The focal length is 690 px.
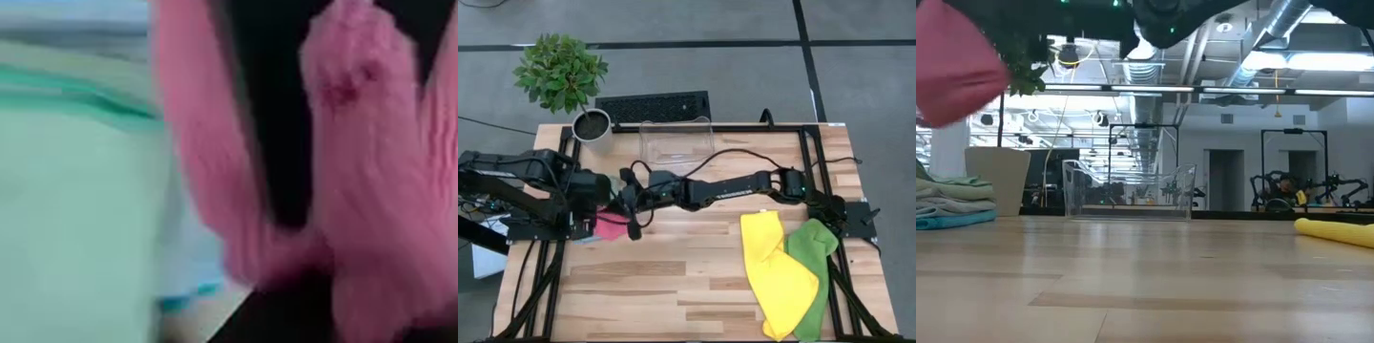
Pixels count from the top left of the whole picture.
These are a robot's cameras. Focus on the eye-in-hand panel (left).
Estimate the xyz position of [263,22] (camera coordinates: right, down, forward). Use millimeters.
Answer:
(4, -16, 73)

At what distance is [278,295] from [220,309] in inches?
11.24

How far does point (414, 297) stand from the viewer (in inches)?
2.99

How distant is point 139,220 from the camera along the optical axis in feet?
0.940

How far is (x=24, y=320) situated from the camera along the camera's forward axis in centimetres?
29.2

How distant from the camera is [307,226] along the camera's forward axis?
0.276 feet

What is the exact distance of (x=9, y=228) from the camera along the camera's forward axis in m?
0.280

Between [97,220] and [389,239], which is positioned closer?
[389,239]

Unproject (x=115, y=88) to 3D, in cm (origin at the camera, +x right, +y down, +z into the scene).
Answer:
(-4.4, -3.3, 27.3)

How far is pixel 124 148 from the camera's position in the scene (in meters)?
0.277

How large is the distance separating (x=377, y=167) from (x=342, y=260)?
0.012m

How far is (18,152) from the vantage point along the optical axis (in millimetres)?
273

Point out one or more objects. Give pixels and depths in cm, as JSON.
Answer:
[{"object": "pink cloth", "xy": [384, 173], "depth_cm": 7.7}]

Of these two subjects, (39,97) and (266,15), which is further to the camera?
(39,97)

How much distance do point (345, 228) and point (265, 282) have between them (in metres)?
0.013

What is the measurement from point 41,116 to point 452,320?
0.732ft

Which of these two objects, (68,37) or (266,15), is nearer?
(266,15)

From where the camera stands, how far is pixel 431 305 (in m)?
0.075
